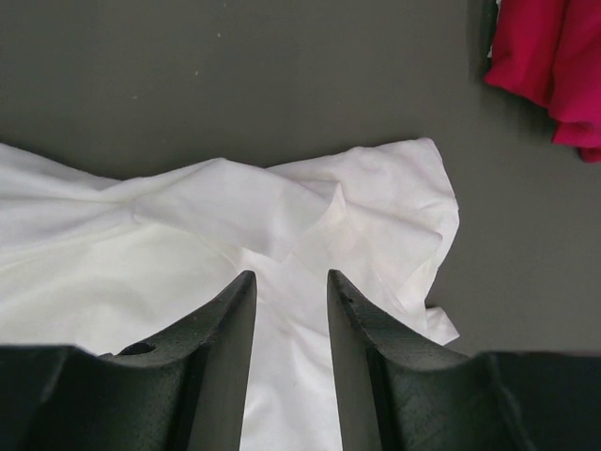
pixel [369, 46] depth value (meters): 0.25
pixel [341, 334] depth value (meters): 0.10
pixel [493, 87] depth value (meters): 0.29
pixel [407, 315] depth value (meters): 0.24
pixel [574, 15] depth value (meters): 0.23
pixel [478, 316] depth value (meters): 0.29
